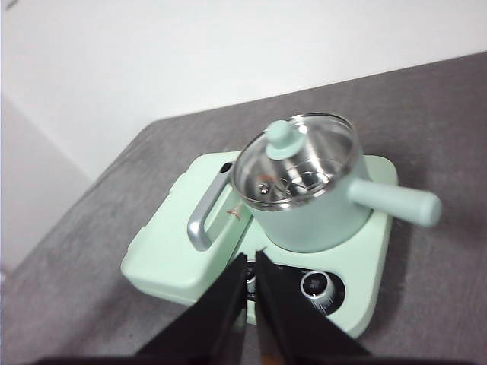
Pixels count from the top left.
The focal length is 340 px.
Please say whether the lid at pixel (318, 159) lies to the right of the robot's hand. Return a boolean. true
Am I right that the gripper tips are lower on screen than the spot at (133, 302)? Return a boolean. false
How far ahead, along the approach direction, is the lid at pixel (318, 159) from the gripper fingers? 31.9 centimeters
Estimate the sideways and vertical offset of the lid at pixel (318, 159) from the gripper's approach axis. 8.9 centimeters right, 6.1 centimeters down
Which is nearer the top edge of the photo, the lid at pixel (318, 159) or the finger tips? the lid at pixel (318, 159)
